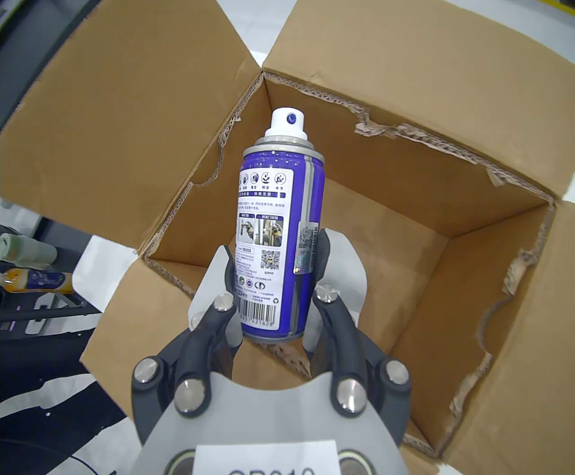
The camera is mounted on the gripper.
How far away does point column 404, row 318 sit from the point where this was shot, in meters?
roughly 0.299 meters
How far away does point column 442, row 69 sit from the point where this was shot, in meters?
roughly 0.185 meters
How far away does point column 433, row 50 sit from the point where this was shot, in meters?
roughly 0.187 meters
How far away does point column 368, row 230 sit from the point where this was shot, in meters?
roughly 0.327 meters
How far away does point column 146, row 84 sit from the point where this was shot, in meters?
roughly 0.159 meters
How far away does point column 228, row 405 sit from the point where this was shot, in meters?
roughly 0.055 meters
